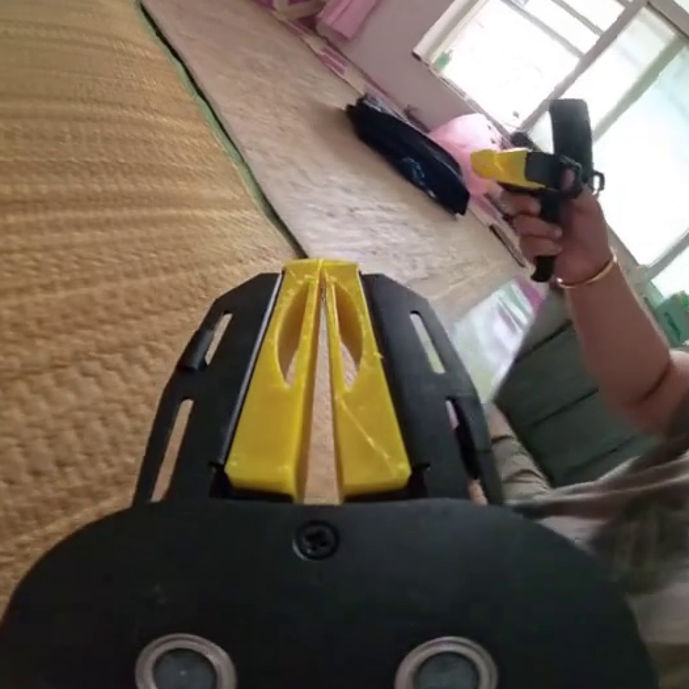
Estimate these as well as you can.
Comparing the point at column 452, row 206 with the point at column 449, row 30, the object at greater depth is the point at column 449, row 30.
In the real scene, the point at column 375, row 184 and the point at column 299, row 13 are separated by 2.7 meters, point to point.
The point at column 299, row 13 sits 2.2 meters from the camera.
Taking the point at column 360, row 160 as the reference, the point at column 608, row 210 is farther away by 1.1 meters.
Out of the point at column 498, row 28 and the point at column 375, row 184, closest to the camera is the point at column 375, row 184.
